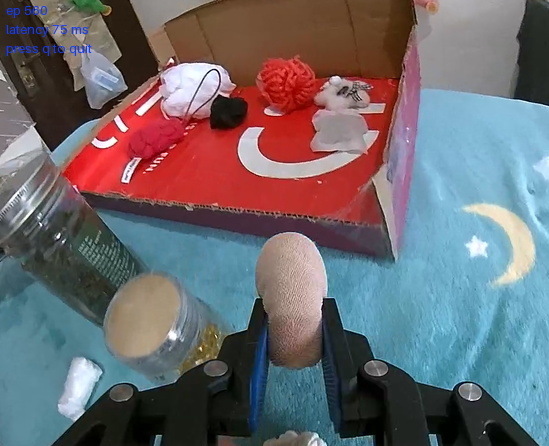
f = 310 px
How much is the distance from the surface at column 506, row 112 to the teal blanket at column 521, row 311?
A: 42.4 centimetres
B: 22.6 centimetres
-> B
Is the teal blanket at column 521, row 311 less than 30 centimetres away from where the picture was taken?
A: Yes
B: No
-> A
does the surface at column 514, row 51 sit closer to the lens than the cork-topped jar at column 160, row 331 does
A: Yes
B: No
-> B
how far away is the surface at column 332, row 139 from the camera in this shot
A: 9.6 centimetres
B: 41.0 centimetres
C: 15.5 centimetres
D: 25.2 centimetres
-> D
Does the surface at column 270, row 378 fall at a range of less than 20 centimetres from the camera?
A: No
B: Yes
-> B
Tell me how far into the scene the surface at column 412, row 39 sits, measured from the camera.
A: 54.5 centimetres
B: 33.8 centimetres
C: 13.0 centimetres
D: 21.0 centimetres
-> D
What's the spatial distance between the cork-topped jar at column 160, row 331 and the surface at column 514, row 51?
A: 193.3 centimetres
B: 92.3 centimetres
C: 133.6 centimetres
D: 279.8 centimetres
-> C
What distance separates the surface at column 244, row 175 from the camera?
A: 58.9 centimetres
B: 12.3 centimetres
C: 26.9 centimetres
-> C
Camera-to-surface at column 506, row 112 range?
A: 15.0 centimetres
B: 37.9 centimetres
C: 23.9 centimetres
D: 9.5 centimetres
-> C
